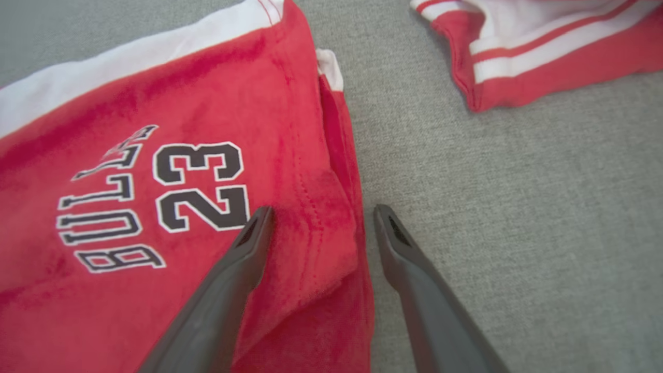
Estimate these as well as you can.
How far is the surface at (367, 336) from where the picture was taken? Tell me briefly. The camera is 9.3 centimeters from the surface at (367, 336).
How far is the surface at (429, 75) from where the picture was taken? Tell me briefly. The camera is 11.4 centimeters from the surface at (429, 75).
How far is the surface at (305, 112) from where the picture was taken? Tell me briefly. The camera is 10.6 centimeters from the surface at (305, 112).
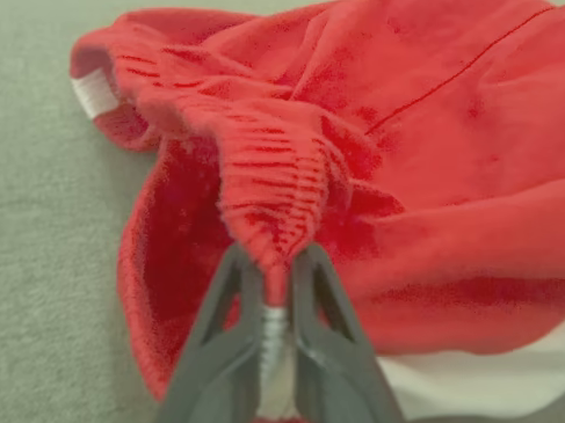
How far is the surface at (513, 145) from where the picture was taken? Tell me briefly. The camera is 18.4 centimeters from the surface at (513, 145).
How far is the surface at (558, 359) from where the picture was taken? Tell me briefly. The camera is 14.5 centimeters from the surface at (558, 359).
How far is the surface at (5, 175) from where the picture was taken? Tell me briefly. The camera is 20.1 centimeters from the surface at (5, 175).
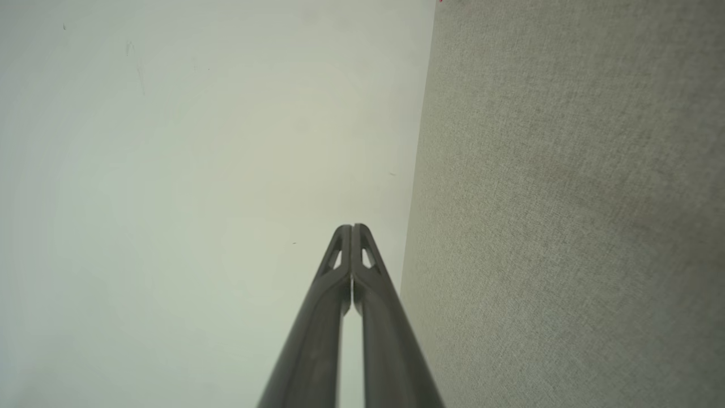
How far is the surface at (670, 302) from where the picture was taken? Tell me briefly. The camera is 11.9 centimeters from the surface at (670, 302).
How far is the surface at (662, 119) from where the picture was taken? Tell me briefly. The camera is 11.9 centimeters from the surface at (662, 119).
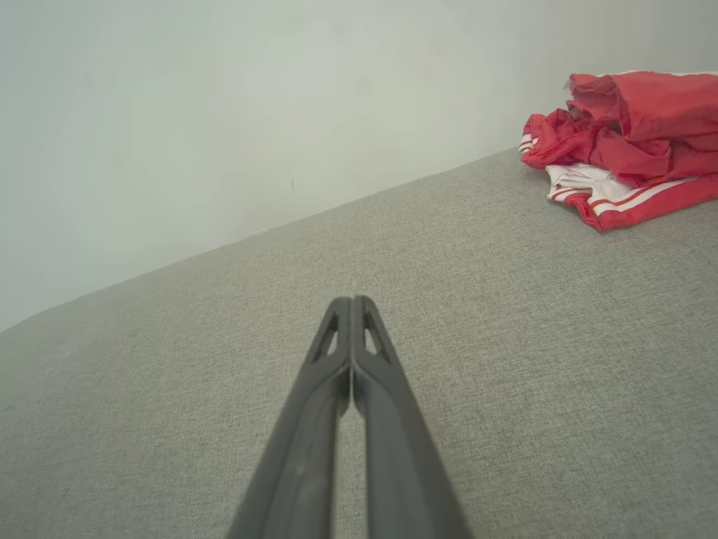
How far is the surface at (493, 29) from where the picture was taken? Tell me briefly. The camera is 53.6 centimeters from the surface at (493, 29).
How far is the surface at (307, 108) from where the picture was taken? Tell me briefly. The camera is 59.1 centimeters from the surface at (307, 108).
